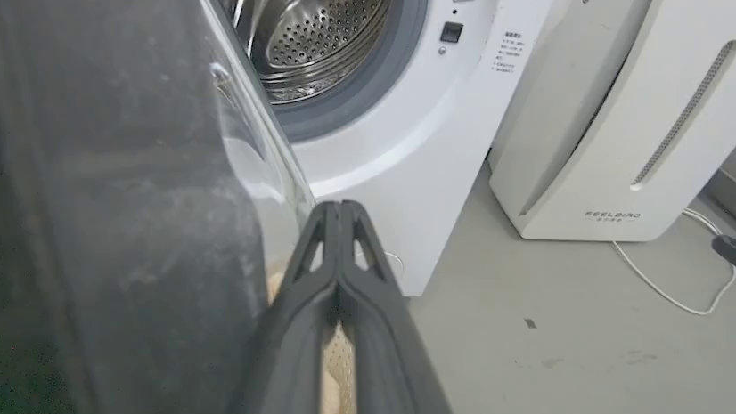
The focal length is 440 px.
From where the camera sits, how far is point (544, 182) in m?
0.948

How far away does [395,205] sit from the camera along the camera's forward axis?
2.056 ft

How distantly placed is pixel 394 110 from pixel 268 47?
1.359 feet

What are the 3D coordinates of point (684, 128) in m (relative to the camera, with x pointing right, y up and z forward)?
(0.599, 0.148, 0.832)

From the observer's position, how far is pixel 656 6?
26.39 inches

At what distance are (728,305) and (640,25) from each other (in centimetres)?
68.0

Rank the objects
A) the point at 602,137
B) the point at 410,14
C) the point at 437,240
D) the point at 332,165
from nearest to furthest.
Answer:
1. the point at 410,14
2. the point at 332,165
3. the point at 437,240
4. the point at 602,137

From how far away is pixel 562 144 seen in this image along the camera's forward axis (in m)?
0.883

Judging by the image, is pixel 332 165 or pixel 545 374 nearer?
pixel 332 165

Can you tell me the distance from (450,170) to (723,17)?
52.7cm

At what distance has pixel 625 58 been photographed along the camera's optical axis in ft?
2.465

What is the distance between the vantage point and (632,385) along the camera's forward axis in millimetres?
771

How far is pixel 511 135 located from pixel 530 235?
0.240 metres

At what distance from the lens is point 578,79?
83.0 cm

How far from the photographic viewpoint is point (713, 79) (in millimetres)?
768

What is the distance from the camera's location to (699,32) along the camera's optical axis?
2.288 feet

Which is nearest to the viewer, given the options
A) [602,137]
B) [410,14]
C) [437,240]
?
[410,14]

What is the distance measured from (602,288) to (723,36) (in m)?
0.523

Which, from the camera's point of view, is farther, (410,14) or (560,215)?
(560,215)

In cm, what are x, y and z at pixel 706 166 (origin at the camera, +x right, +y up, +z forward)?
(69.5, 8.4, 90.8)

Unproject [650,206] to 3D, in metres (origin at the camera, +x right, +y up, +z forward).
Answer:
(0.623, 0.002, 0.982)

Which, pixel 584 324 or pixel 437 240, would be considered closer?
pixel 437 240
